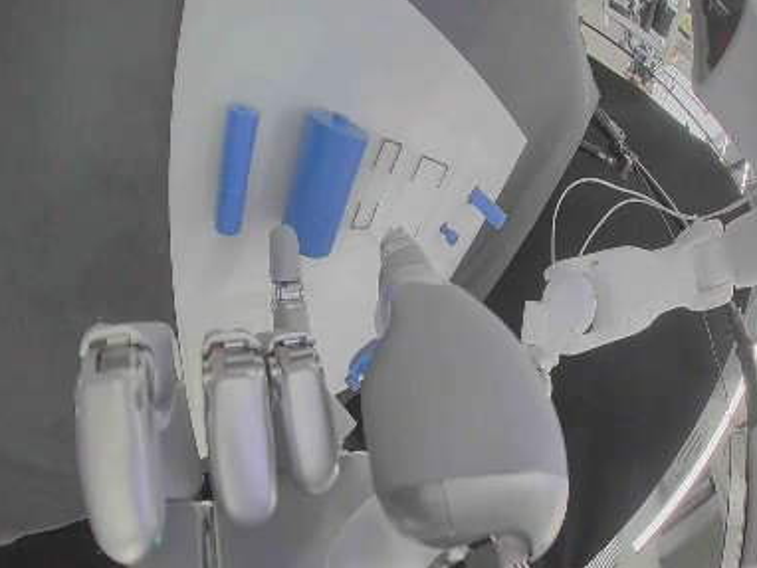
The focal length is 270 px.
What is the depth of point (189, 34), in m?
0.073
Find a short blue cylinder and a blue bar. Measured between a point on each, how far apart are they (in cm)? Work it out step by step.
Short blue cylinder: at (331, 147), depth ≈ 11.7 cm
Blue bar: at (478, 196), depth ≈ 27.0 cm
Difference in the image plane ≈ 15.4 cm
Depth difference = 27.0 − 11.7 = 15.3 cm
Straight-line distance = √(difference in the image plane² + depth difference²) = √(15.4² + 15.3²) = 21.7 cm
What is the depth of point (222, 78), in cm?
9.1
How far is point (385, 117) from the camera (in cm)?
15.7
